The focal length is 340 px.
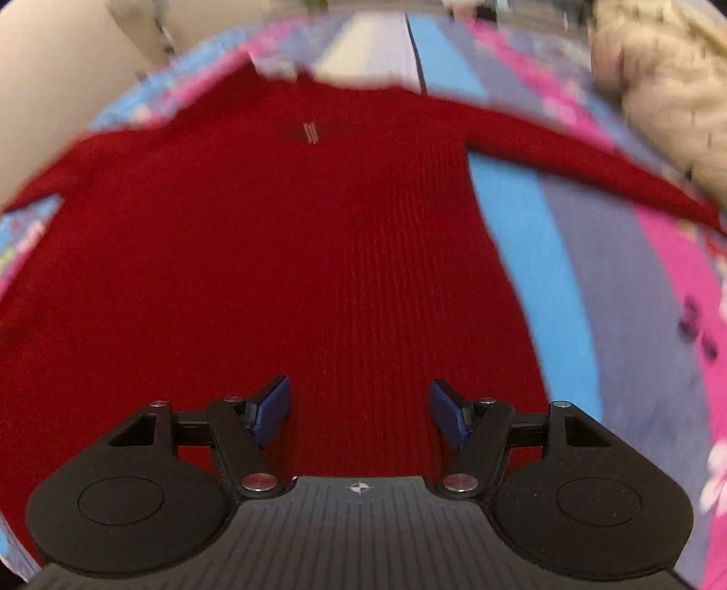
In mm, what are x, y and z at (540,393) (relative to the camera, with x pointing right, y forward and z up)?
(99, 165, -49)

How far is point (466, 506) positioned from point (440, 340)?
0.137m

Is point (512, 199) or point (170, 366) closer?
point (170, 366)

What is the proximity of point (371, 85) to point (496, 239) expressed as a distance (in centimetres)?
30.2

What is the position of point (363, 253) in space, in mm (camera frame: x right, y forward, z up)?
(2, 224, 34)

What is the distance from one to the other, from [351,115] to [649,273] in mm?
344

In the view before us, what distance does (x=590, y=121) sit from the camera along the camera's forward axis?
16.70 inches

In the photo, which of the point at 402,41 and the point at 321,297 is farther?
the point at 402,41

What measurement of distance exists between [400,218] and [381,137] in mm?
123

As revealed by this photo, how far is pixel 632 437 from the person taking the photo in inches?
5.76

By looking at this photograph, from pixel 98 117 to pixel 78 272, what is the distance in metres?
0.702

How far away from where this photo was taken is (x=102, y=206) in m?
0.279

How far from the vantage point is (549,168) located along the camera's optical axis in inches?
11.60

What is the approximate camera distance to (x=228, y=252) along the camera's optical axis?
0.751 feet

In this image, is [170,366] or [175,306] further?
[175,306]

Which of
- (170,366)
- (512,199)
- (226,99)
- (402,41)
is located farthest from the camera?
(402,41)

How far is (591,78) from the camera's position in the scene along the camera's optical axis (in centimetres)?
61.2

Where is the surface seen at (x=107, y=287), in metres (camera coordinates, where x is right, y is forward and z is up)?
(-0.201, 0.215, 0.013)

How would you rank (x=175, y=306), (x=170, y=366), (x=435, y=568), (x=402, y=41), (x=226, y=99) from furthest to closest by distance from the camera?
(x=402, y=41) → (x=226, y=99) → (x=175, y=306) → (x=170, y=366) → (x=435, y=568)

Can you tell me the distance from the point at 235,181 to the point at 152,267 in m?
0.108

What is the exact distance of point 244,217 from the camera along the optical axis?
0.821 ft

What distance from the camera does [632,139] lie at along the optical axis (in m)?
0.404

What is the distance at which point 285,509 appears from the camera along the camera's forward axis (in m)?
0.050
